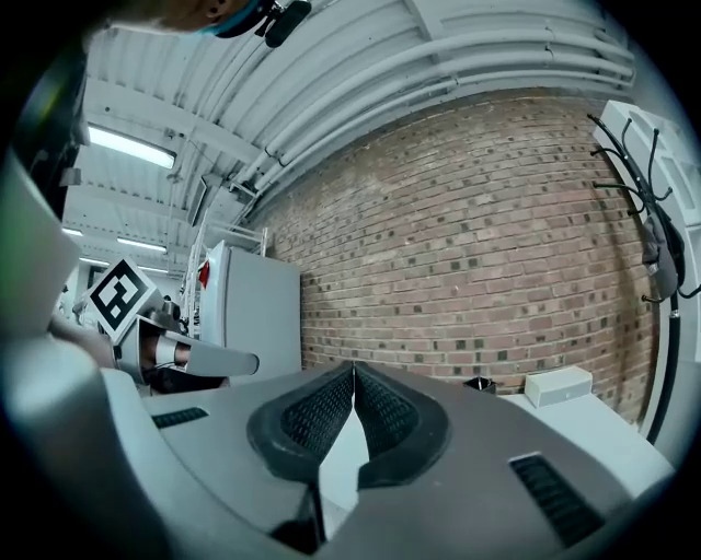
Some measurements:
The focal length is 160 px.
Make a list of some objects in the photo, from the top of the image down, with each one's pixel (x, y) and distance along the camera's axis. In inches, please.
white refrigerator: [249, 302], 31.8 in
small black object: [484, 385], 17.2 in

